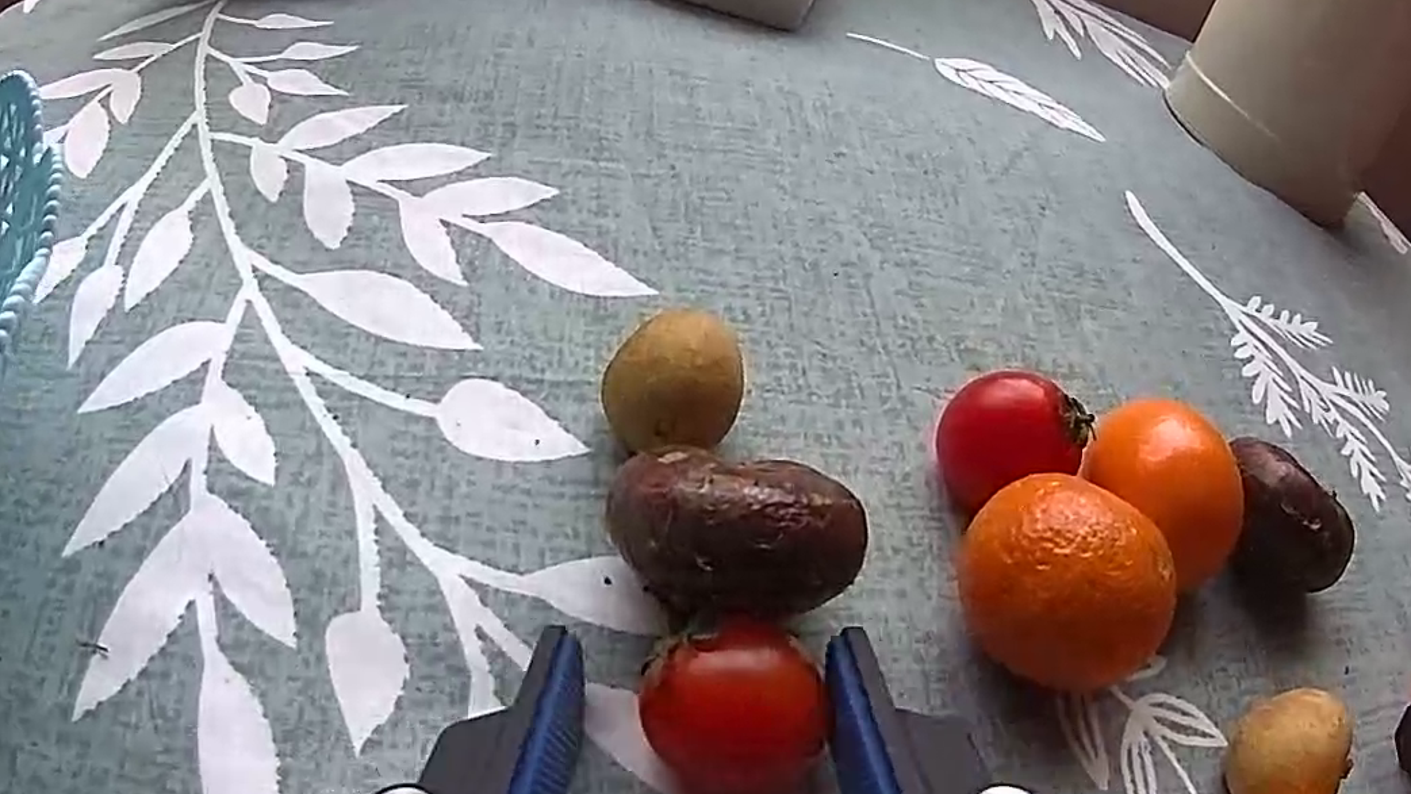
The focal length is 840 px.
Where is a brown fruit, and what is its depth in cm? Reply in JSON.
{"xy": [737, 532], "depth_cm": 11.5}
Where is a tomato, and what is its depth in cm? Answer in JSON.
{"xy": [732, 727], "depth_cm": 10.9}
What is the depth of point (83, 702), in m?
0.103
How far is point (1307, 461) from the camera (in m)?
0.198
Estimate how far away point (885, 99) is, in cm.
27.0
